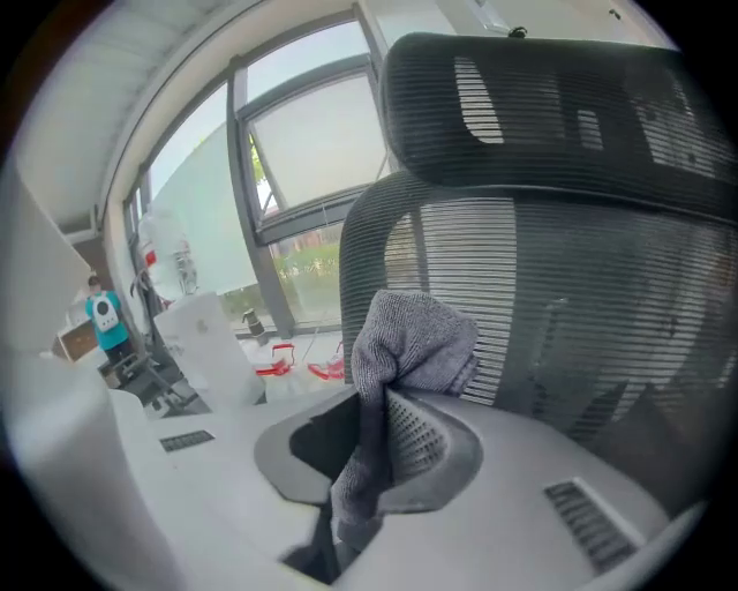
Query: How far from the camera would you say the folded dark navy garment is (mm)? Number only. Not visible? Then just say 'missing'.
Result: missing
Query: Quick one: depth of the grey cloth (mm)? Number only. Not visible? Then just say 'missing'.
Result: 97
